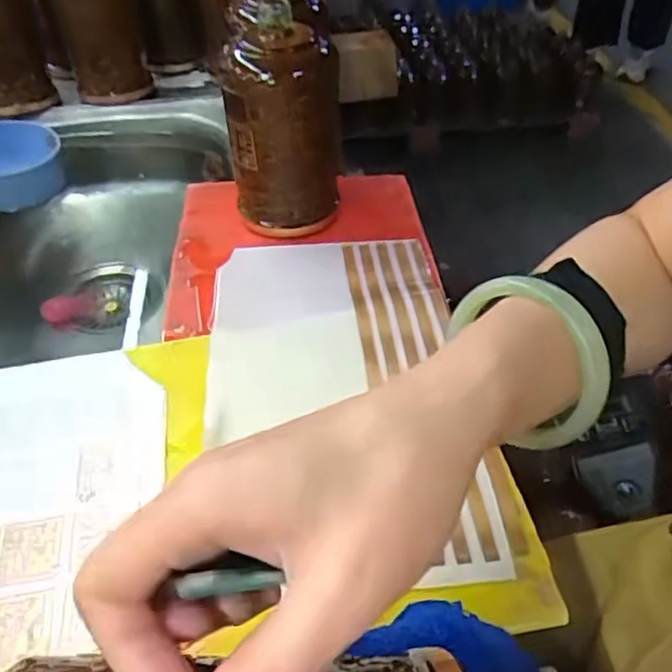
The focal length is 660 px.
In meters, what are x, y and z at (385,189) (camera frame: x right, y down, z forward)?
(0.047, -0.142, 0.640)

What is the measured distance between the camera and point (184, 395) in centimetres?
44.2

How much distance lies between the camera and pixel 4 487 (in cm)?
39.3

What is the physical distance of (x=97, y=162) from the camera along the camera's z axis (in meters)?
0.818

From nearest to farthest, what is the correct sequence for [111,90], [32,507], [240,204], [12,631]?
1. [12,631]
2. [32,507]
3. [240,204]
4. [111,90]

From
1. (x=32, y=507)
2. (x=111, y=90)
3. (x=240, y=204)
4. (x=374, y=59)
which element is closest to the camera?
(x=32, y=507)

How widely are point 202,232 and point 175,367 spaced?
0.550 feet

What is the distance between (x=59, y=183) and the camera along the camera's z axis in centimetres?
70.6

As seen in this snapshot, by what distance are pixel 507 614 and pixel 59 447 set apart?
10.80 inches

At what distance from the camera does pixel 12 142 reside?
694 millimetres

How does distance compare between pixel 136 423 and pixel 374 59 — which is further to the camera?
pixel 374 59

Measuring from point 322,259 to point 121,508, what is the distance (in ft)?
0.890

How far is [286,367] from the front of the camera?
1.483 ft

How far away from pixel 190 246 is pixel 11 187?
0.796 ft

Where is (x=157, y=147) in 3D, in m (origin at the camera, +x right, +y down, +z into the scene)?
(-0.219, -0.232, 0.807)

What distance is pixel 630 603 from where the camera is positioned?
1.323ft

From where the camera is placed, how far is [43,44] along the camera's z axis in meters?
0.786

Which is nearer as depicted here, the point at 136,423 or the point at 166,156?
the point at 136,423

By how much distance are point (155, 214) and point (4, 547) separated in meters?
0.483

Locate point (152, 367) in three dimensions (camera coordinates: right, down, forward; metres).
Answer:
(-0.126, 0.021, 0.457)

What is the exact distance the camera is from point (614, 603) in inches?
16.26

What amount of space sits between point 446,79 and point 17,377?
6.435 feet

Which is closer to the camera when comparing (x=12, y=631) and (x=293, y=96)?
(x=12, y=631)
